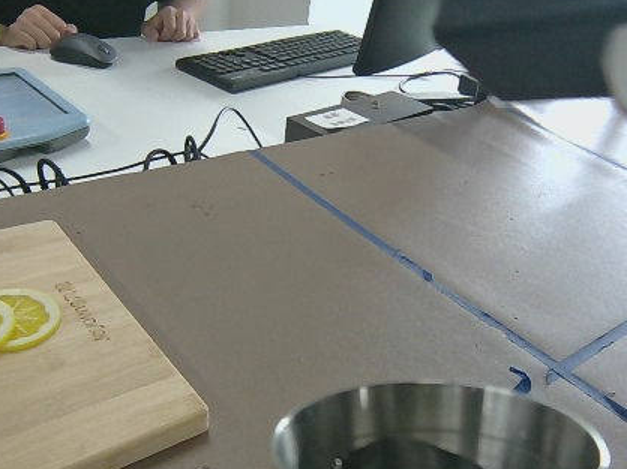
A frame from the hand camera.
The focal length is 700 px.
Along the camera's viewing axis, point (417,273) is 57.9 cm out.
Point (111,113) appears at a camera distance of 104.2 cm.
Along the camera's viewing axis, point (329,30) is 153.6 cm out.
The additional distance from the camera to point (92,78), beyond point (467,212), is 46.6 cm.
The z-distance from the camera to point (587,17) is 9.0 cm.
Measured from the camera, point (152,330) is 47.6 cm away.
The 3D distance between point (417,273) and point (587,17) comes to 49.5 cm.
